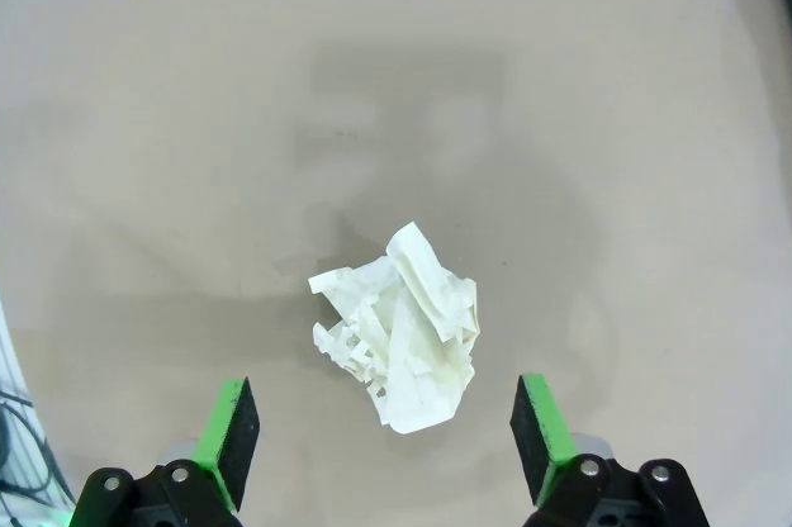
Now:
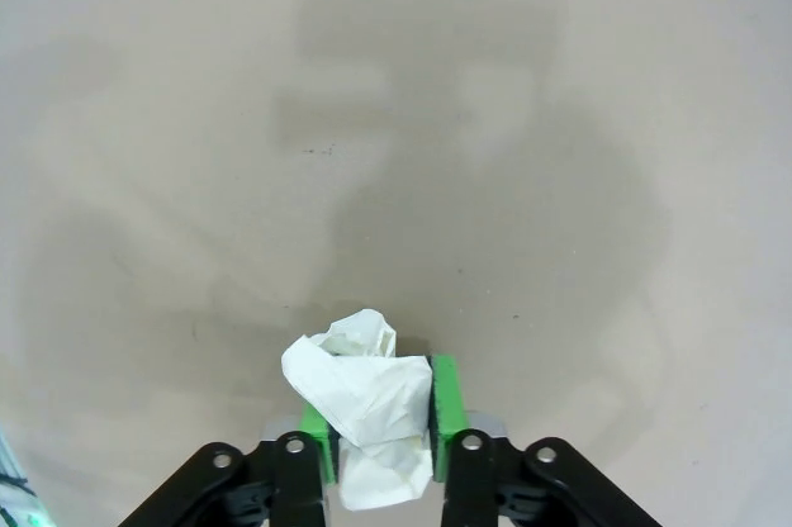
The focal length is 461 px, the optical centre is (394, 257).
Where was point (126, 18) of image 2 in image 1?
[187, 29]
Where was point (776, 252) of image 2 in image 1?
[724, 207]
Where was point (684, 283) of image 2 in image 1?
[644, 233]
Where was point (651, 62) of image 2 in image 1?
[599, 57]
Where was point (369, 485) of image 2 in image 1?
[395, 394]
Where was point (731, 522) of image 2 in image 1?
[724, 475]
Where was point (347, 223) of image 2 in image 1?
[369, 188]
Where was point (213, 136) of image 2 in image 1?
[261, 122]
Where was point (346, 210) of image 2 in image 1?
[368, 178]
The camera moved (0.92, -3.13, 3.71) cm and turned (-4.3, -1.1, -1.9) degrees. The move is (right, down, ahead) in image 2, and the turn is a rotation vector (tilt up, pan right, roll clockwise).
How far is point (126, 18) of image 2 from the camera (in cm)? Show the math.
Same point in image 1: (187, 29)
Lens distortion: too large to triangulate
Depth ≈ 12.3 cm
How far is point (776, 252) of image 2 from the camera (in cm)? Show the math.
Same point in image 1: (724, 207)
Lens distortion: too large to triangulate
Depth ≈ 14.6 cm
